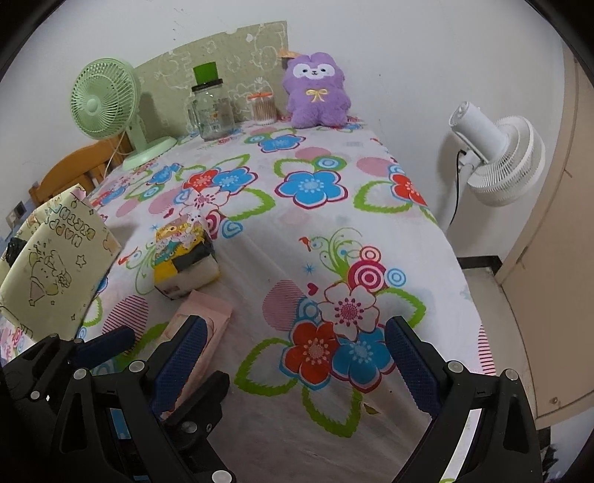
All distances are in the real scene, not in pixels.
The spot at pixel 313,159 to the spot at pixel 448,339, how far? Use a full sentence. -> distance from the spot at pixel 313,159 to the spot at pixel 448,339 is roughly 27.4 cm
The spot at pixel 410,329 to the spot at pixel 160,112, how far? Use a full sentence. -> distance from the spot at pixel 410,329 to the spot at pixel 160,112 is roughly 76.8 cm
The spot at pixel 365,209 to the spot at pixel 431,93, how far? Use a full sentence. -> distance from the spot at pixel 365,209 to the spot at pixel 431,93 is roughly 55.7 cm
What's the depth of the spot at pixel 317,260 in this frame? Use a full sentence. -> Seen from the camera, the spot at pixel 317,260 lies at a depth of 17.4 cm.
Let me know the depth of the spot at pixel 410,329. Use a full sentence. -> The spot at pixel 410,329 appears at a camera distance of 9.4 cm.
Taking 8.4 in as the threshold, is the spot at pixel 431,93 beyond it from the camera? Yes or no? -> Yes
